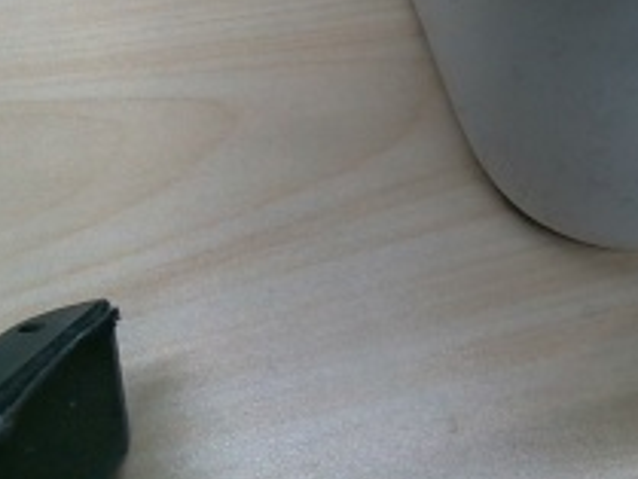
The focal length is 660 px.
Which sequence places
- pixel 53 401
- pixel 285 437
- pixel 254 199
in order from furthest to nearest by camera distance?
pixel 254 199, pixel 285 437, pixel 53 401

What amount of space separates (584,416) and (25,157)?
10.3 centimetres

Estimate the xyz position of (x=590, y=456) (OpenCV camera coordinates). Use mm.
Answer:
(38, 30, 87)

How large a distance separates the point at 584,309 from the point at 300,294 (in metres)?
0.044

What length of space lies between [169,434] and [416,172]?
5.8 centimetres

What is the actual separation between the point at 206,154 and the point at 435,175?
0.132 feet

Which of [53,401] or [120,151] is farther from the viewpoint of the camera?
[120,151]

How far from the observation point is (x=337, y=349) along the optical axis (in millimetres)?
98

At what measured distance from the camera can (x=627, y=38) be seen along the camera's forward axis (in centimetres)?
6.7

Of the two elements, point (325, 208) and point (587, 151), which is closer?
point (587, 151)

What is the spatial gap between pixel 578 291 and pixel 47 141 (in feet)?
0.313

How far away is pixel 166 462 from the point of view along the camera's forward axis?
9.1cm

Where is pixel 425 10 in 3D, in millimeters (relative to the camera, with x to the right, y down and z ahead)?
(20, -41, 120)

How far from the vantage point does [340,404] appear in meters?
0.094

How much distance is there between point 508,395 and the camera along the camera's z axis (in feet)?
0.304

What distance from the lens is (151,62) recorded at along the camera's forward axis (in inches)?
5.21

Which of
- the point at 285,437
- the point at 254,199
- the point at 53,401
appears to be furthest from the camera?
the point at 254,199

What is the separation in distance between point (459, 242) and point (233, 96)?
0.051 m

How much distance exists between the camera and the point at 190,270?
0.352ft

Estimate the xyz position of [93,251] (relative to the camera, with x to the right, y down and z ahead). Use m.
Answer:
(-0.036, 0.002, 0.110)

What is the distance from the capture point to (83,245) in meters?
0.111

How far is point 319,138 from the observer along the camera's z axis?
120 mm

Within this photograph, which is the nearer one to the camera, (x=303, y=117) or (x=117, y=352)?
(x=117, y=352)
